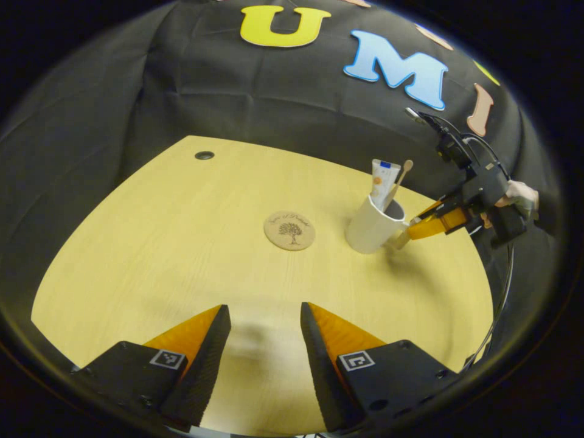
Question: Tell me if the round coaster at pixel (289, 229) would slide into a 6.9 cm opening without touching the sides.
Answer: Nope

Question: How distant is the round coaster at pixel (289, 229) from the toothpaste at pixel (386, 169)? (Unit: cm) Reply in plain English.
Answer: approx 22.5 cm

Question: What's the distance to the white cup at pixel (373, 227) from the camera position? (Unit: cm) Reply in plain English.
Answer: Depth: 31.1 cm.

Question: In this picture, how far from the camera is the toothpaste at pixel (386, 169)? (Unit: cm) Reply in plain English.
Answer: Roughly 28.2 cm from the viewpoint.

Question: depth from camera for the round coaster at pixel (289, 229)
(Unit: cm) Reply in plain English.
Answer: I'd say 37.8 cm.

